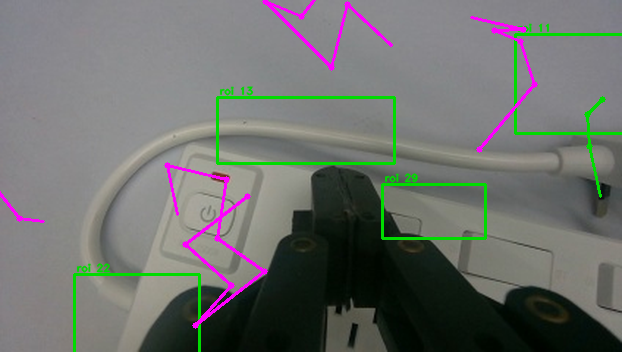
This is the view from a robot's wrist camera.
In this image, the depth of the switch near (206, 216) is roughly 11cm.
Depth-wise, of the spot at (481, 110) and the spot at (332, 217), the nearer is the spot at (332, 217).
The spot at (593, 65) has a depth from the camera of 14cm.
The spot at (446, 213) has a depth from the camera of 11cm.
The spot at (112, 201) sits 14cm from the camera.
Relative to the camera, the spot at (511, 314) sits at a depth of 5cm.
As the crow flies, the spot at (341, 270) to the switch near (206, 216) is 6cm.
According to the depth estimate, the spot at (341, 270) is 7cm from the camera.
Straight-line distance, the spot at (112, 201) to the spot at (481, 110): 17cm.
